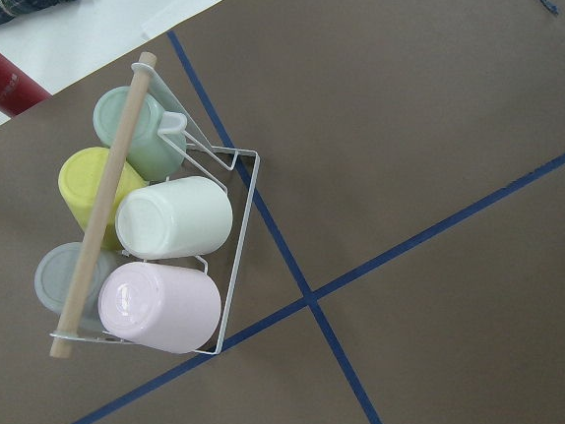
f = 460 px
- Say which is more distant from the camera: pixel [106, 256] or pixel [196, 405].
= pixel [196, 405]
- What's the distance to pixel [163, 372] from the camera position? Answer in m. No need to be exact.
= 0.49
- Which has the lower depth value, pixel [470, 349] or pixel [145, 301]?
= pixel [145, 301]
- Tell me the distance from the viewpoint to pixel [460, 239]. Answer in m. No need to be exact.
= 0.47
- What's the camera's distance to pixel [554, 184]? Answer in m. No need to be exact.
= 0.47
